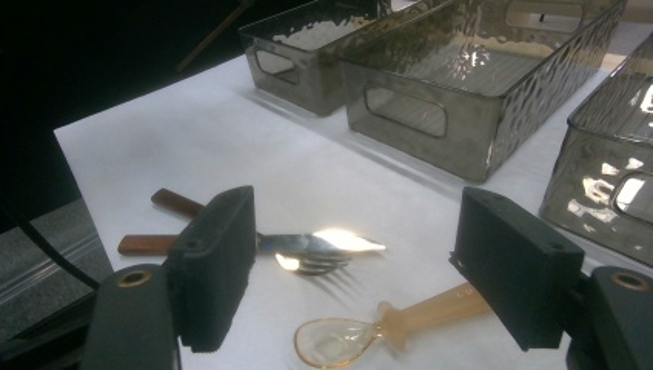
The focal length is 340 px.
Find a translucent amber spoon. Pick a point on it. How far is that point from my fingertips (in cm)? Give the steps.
Where the fingertips would meet: pixel (352, 204), depth ~ 11.2 cm
Translucent amber spoon: pixel (331, 339), depth ~ 19.1 cm
Ahead = object depth - fingertip depth = 19.1 - 11.2 = 7.9 cm
Right of the fingertips ~ -0.5 cm
Down from the fingertips ~ 8.2 cm
Straight-line distance = sqrt(ahead**2 + right**2 + down**2) = sqrt(7.9**2 + (-0.5)**2 + 8.2**2) = 11.4 cm
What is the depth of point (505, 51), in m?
0.434
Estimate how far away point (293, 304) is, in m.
0.211
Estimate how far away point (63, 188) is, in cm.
128.7
